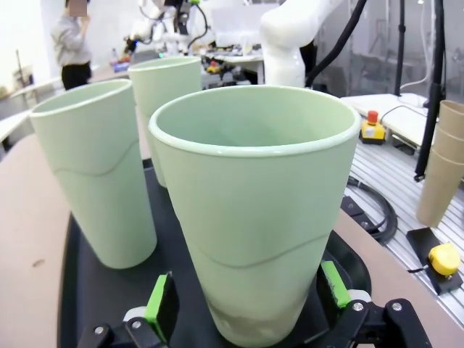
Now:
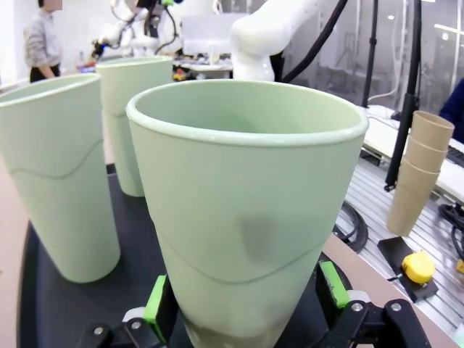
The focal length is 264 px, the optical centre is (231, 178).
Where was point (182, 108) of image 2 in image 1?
[203, 115]
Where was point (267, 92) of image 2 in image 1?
[282, 96]
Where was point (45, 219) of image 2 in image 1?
[86, 212]
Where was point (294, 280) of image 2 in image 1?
[297, 263]
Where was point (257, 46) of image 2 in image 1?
[286, 38]
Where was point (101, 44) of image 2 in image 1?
[133, 40]
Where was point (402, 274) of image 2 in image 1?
[428, 265]
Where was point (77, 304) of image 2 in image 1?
[115, 287]
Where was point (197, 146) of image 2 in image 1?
[204, 156]
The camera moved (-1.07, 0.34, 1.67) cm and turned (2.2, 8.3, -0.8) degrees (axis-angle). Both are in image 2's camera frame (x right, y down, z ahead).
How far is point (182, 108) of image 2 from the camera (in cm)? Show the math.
Same point in image 1: (203, 115)
Lens distortion: small
Corrected for the turn = (203, 115) rotated by (-2.2, -8.3, 0.8) degrees = (165, 123)
Disparity in x = 165 - 182 = -17 px
Pixels from centre = 165 - 231 = -66 px
Depth = (focal length · move right - pixels from centre · move ahead) / disparity = (264 · (-1.07) - (-66) · 1.67) / (-17) = (-282.48 - (-110.22)) / (-17) = -172.26 / (-17) = 10.1 cm
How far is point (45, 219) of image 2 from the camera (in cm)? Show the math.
Same point in image 1: (86, 212)
Lens distortion: too large to triangulate
Depth by eye ≈ 14.9 cm
